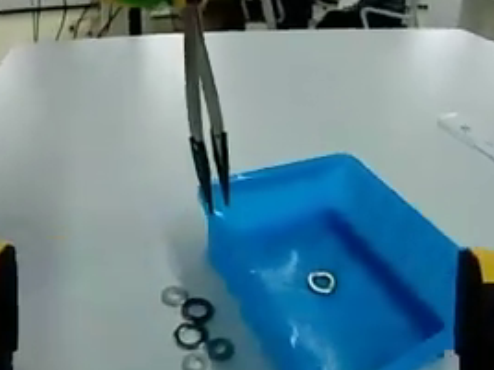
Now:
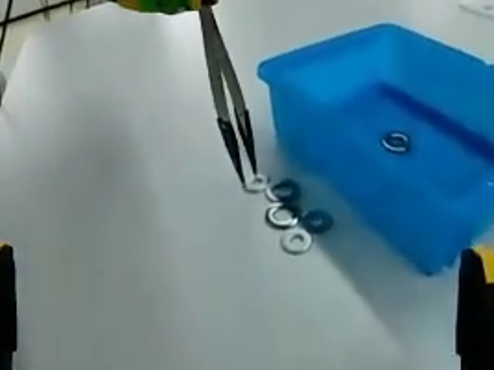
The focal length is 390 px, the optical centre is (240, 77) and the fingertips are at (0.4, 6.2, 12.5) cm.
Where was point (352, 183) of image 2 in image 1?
[263, 319]
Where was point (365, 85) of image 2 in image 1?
[312, 211]
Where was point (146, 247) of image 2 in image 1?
[59, 328]
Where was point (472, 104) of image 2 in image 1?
[411, 257]
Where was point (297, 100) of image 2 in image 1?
[234, 223]
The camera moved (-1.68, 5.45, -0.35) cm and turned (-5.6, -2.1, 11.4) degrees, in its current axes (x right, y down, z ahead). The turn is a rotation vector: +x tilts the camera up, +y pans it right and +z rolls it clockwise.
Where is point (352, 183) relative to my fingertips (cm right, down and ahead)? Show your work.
Match in image 1: (263, 319)
Lens distortion: too large to triangulate
Depth by eye ~ 19.1 cm
Right of the camera ~ 5.8 cm
Down from the camera ~ 5.5 cm
From the fingertips = (right, down, depth) - fingertips = (5.8, 5.5, 19.1) - (0.4, 6.2, 12.5) = (5.4, -0.7, 6.6) cm
Would closing now pinch that exact spot? no
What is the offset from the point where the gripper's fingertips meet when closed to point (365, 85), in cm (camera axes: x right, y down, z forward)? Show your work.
Match in image 1: (312, 211)
Lens distortion: too large to triangulate
Depth by eye ~ 29.6 cm
Right of the camera ~ 9.9 cm
Down from the camera ~ 0.6 cm
From the fingertips = (right, down, depth) - fingertips = (9.9, 0.6, 29.6) - (0.4, 6.2, 12.5) = (9.5, -5.6, 17.1) cm
Would closing now pinch that exact spot? no
